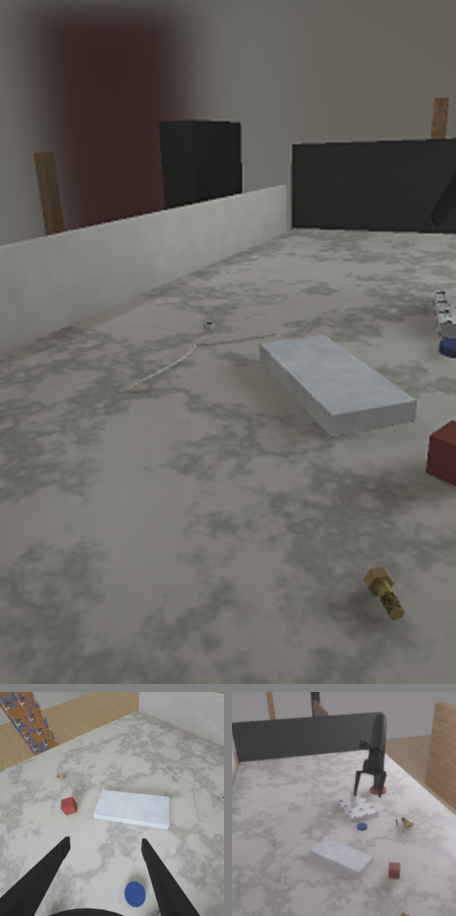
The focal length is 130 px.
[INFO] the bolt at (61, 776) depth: 517 mm
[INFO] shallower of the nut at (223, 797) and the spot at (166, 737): the nut at (223, 797)
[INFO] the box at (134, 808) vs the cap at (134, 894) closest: the cap
